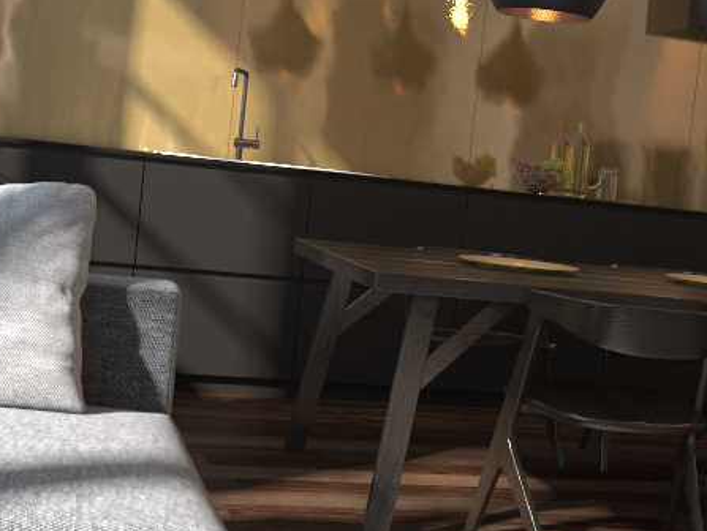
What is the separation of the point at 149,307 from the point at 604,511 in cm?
182

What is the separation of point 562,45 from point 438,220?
129 cm

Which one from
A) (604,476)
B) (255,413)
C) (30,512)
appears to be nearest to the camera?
(30,512)

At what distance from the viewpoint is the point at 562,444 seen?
16.5ft

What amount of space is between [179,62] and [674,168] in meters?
2.33

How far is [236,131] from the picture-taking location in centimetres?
602

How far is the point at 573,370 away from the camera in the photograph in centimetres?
570

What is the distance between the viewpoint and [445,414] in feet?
17.8

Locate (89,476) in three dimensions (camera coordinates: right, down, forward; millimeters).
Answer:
(-383, 308, 2091)

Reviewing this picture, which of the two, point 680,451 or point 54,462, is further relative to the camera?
point 680,451

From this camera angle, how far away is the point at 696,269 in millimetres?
5780

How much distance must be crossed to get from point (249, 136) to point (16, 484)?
4126 mm

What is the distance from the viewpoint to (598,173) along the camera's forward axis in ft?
21.0

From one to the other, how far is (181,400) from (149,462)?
2957mm

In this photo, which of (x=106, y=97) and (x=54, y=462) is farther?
(x=106, y=97)

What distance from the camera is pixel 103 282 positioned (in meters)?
2.77

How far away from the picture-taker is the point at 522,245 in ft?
18.4

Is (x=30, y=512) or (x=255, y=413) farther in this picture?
(x=255, y=413)

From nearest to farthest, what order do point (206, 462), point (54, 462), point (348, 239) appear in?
point (54, 462), point (206, 462), point (348, 239)

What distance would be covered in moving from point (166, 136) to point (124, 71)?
1.04ft

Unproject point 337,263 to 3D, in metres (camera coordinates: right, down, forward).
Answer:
(-0.04, -0.01, 3.77)

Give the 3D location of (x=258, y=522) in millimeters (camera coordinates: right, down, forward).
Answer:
(-237, 650, 3584)

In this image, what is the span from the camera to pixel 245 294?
212 inches
